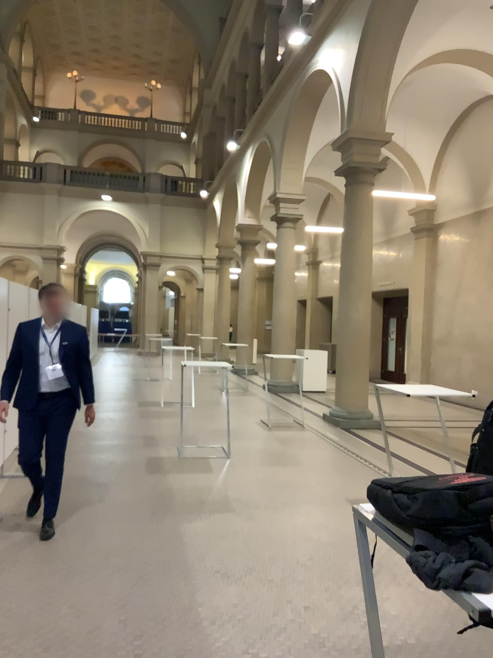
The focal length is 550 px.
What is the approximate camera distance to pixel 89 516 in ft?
14.2

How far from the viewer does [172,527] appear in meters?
4.19

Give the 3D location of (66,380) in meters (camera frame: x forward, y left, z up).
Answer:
(4.05, 1.31, -0.43)

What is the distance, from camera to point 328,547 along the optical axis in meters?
3.90

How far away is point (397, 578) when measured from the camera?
3541 millimetres

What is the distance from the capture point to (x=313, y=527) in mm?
4270

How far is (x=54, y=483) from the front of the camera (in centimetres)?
407

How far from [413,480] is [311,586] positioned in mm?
2324

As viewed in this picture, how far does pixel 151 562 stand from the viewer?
3.57 m

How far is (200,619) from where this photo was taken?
9.63 ft

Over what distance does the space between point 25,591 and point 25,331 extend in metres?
1.78

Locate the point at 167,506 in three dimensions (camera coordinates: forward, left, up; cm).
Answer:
(461, 66, -154)

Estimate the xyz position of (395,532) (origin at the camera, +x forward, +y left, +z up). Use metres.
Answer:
(1.28, -0.35, -0.49)

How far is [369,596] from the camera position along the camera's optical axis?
2.08 meters
